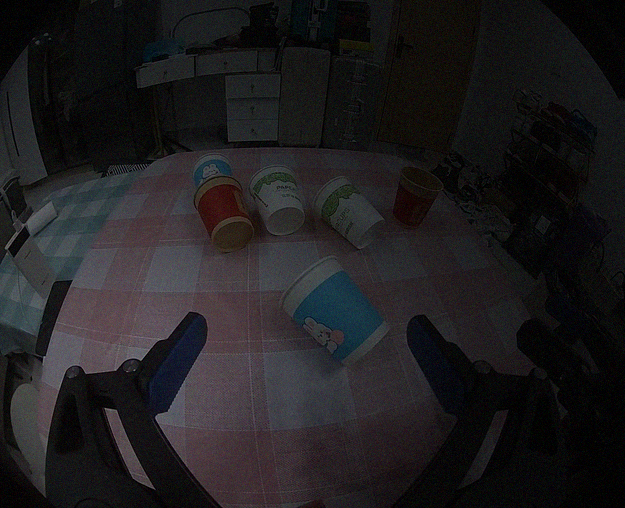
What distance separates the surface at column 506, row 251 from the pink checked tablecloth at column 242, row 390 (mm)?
My estimate is 1603 mm.
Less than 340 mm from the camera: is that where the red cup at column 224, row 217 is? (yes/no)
Yes
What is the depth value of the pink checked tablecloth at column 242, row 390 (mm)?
The pink checked tablecloth at column 242, row 390 sits about 182 mm away.
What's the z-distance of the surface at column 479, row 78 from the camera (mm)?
Looks like 1545 mm.
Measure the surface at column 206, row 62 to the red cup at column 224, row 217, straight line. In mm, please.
Roughly 1457 mm in a straight line.
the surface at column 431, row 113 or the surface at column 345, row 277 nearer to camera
The surface at column 345, row 277 is closer to the camera.
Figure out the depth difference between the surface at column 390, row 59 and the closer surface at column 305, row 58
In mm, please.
Something like 398 mm.
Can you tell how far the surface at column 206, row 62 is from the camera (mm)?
Close to 1069 mm.
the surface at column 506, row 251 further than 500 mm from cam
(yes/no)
Yes
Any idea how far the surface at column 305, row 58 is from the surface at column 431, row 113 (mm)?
Roughly 1503 mm in a straight line.
